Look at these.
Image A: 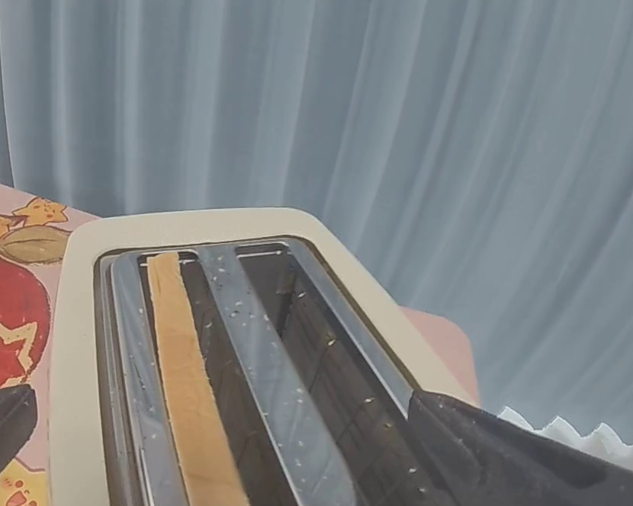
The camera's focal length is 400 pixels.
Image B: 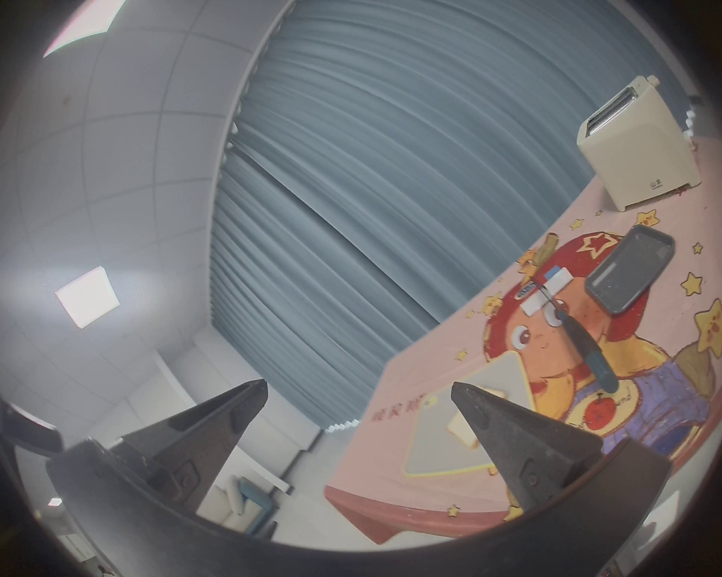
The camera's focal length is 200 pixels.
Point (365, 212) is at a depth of 109.7 cm.
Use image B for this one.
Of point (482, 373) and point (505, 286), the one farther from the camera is point (505, 286).
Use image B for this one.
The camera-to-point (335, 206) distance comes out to 118.5 cm.
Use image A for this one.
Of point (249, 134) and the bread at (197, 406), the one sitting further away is point (249, 134).
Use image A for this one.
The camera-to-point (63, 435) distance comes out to 8.8 cm.
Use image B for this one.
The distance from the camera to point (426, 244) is 108.1 cm.
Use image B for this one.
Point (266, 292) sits 187.3 cm from the camera.
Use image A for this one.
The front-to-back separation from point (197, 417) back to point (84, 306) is 2.2 cm.
